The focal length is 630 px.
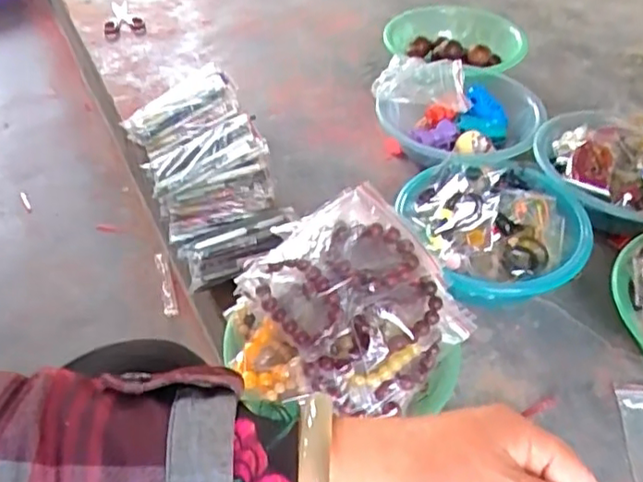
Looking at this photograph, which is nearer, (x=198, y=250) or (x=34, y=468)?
(x=34, y=468)

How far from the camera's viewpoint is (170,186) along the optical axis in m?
0.823

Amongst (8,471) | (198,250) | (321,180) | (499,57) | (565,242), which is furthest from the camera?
(499,57)

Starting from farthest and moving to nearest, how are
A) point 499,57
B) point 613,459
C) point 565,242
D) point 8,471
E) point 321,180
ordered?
point 499,57 → point 321,180 → point 565,242 → point 613,459 → point 8,471

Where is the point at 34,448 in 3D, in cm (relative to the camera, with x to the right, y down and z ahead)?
(-12.9, 9.3, 27.5)

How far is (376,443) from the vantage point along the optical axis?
28.2cm

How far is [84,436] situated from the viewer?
0.279m

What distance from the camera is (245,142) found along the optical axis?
0.840 metres

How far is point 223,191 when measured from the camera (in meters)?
0.846

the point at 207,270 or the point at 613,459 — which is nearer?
the point at 613,459

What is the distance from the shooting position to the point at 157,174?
0.833 metres

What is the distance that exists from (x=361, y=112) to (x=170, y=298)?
17.95 inches

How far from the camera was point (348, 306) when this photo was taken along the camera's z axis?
54.6cm

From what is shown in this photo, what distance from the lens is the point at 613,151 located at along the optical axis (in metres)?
0.817

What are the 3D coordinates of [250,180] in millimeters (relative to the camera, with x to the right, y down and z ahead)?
(-97, -83, 855)

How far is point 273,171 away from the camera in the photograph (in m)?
0.856

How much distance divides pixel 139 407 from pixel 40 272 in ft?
3.055

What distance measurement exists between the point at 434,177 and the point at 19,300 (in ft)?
2.407

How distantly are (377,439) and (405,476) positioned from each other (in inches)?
0.84

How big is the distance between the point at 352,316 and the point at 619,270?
13.02 inches

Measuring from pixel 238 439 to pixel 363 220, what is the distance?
1.157ft

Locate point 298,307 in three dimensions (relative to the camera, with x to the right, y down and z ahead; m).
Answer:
(-0.021, 0.061, 0.571)

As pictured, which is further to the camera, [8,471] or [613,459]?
[613,459]
